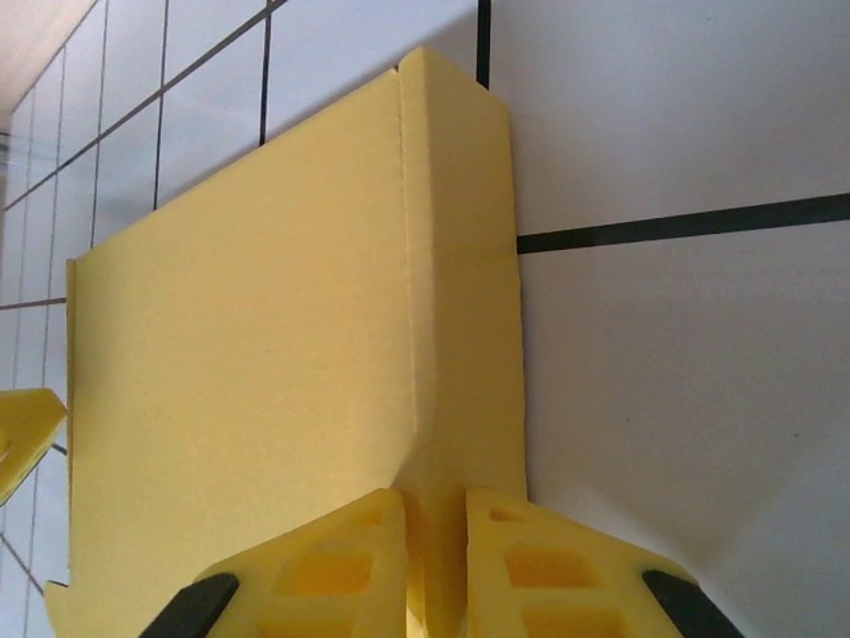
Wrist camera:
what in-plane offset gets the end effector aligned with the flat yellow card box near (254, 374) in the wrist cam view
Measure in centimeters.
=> 4.3 cm left and 0.5 cm up.
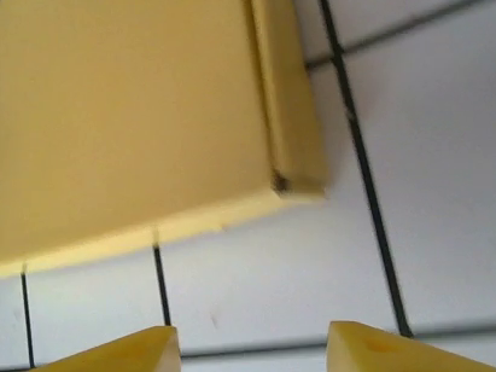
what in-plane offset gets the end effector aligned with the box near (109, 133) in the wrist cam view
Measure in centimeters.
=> 5.5 cm left and 0.2 cm up.
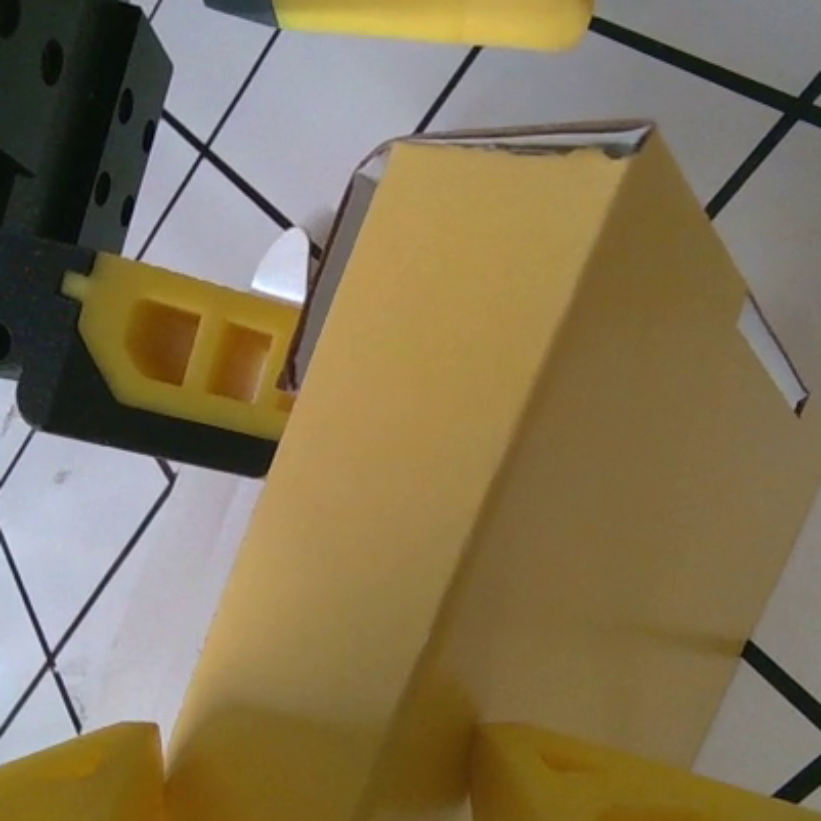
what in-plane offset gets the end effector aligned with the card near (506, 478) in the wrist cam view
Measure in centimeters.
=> 1.7 cm right and 3.8 cm up.
